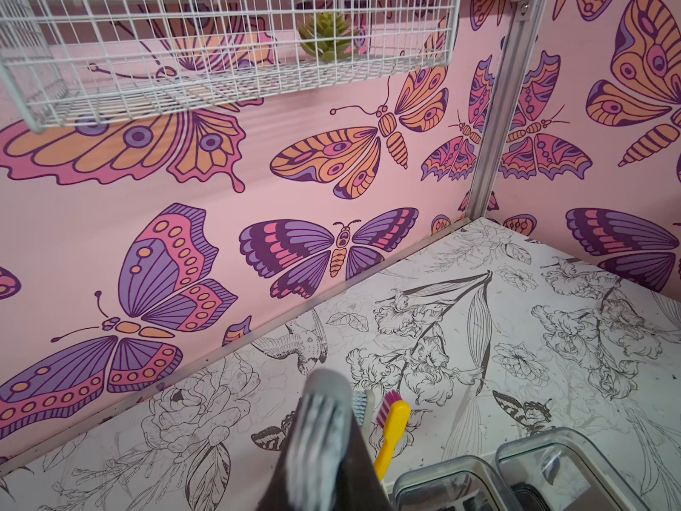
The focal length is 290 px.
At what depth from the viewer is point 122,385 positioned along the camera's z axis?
37.0 cm

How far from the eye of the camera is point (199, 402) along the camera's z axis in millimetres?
356

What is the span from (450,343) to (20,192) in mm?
508

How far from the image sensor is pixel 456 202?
26.88 inches

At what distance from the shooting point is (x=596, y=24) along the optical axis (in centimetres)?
46.4

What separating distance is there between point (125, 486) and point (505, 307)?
53.9cm

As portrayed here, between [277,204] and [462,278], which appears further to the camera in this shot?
[462,278]

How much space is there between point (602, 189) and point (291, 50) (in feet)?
1.884

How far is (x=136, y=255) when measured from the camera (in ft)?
1.046

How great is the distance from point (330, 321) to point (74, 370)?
1.078ft

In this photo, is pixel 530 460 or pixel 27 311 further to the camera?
pixel 27 311

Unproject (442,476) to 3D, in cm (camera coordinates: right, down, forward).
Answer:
(7.4, 15.1, 21.6)

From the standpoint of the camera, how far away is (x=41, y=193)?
24.9 centimetres

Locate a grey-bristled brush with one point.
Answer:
(359, 400)

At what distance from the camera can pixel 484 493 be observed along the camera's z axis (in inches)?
8.25

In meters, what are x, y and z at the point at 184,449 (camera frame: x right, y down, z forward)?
(-0.174, 0.203, 0.314)

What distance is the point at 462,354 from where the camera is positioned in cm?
40.9
